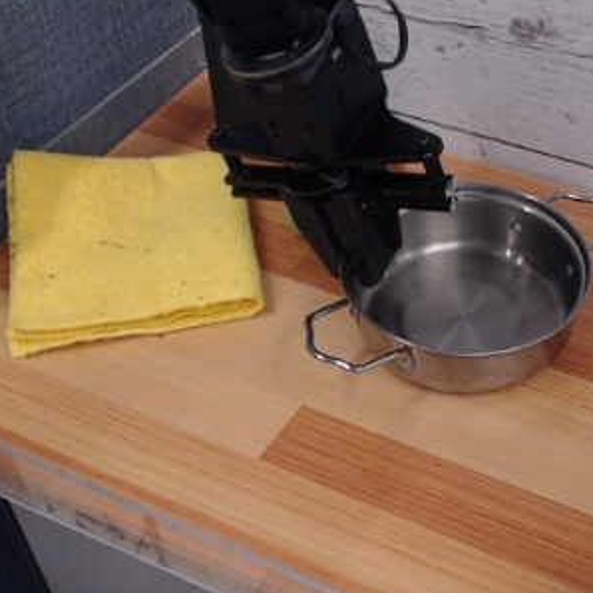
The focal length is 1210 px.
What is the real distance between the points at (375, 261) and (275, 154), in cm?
5.8
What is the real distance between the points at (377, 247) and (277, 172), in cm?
5.2
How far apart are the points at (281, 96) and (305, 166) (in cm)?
3.0
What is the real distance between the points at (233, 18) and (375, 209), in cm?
9.2
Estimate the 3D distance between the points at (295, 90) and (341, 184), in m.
0.045
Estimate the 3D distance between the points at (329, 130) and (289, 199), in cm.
4.1
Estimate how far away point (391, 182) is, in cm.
46.0
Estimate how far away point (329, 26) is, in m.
0.426
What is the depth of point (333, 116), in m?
0.442
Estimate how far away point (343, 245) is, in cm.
49.7
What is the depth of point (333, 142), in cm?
44.4
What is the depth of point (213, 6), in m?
0.407
